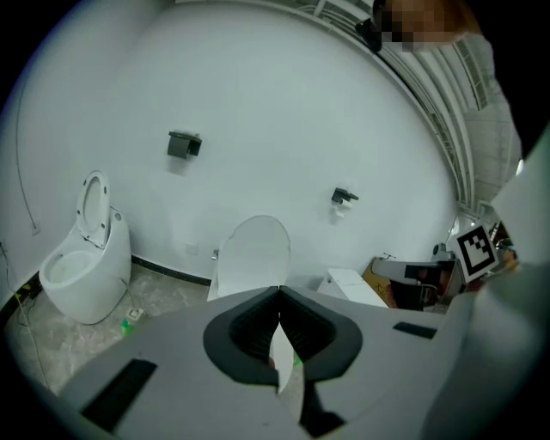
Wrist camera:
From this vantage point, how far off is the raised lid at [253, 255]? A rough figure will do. approximately 23 inches
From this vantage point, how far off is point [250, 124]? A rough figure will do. approximately 26 inches
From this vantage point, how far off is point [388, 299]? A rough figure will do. approximately 34 inches
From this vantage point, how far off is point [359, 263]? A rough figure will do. approximately 48 inches
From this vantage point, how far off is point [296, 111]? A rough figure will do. approximately 26 inches
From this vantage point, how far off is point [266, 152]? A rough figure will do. approximately 29 inches
